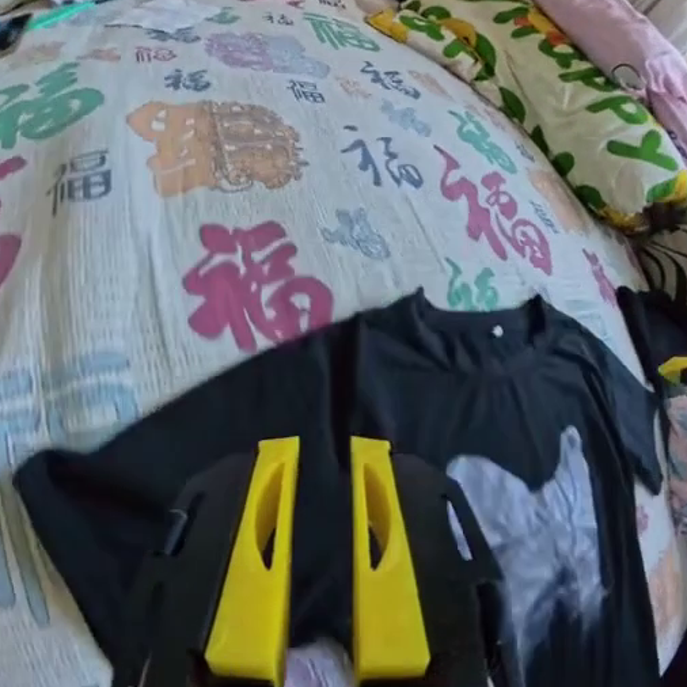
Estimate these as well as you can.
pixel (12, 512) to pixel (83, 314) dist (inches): 5.9
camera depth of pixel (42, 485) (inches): 7.5
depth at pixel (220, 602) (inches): 2.4
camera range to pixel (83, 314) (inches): 9.7
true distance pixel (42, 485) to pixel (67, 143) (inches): 13.4
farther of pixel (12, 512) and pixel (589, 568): pixel (589, 568)
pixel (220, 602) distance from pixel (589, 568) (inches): 19.9
